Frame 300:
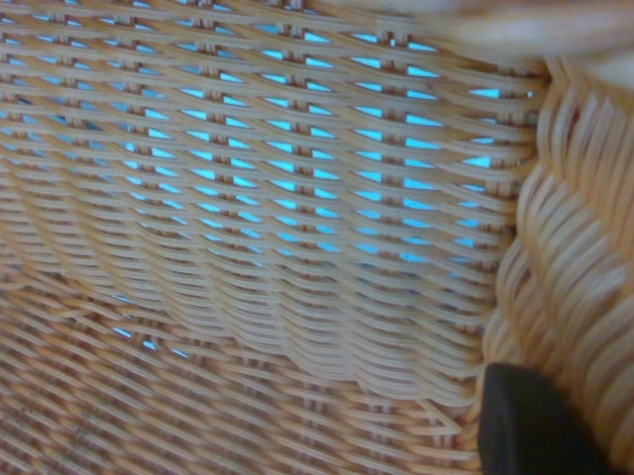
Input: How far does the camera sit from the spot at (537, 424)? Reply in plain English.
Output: The depth of the spot at (537, 424) is 3.8 inches.
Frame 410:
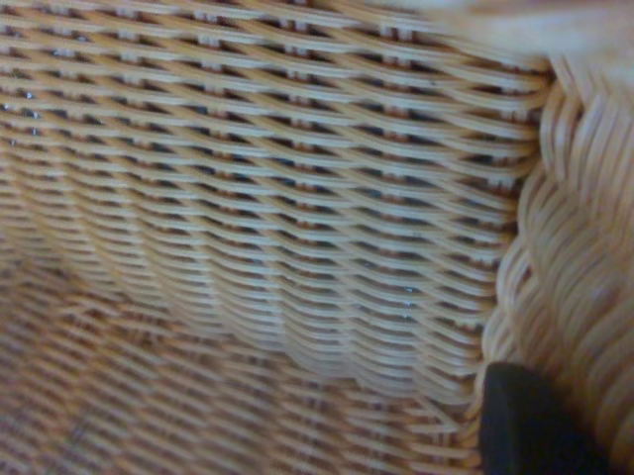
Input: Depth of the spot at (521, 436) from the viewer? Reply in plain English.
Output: The photo places the spot at (521, 436) at a depth of 3.7 inches.
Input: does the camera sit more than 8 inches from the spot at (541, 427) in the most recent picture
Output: no
